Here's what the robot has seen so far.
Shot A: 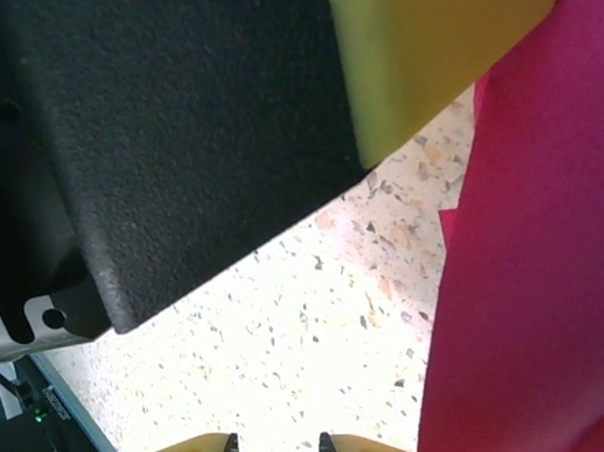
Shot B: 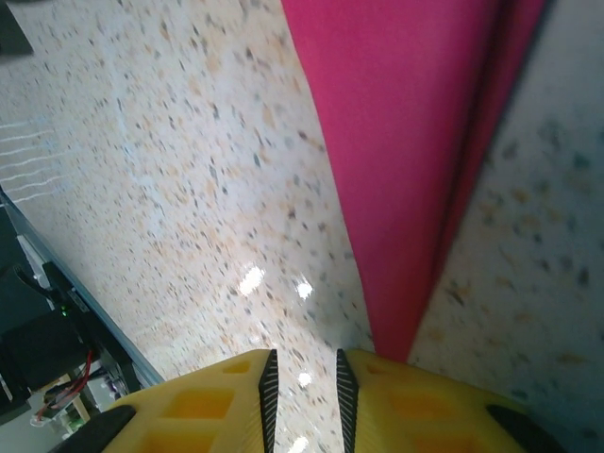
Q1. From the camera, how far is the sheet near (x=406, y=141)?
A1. 2.3 in

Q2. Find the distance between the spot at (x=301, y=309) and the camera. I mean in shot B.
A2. 3.9 in

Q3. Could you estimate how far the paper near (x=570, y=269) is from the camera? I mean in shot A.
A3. 3.1 in

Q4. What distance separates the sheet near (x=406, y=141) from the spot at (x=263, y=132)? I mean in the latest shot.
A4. 1.4 in

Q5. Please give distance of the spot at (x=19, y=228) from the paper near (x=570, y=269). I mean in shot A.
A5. 3.0 in

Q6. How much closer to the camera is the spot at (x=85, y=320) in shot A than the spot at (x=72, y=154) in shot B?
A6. 5.0 in

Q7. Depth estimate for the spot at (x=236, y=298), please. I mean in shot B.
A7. 4.9 in

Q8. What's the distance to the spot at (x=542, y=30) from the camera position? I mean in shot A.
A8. 3.0 in

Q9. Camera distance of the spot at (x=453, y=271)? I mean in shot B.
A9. 2.5 in

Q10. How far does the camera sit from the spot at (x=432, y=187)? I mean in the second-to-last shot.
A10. 3.9 in

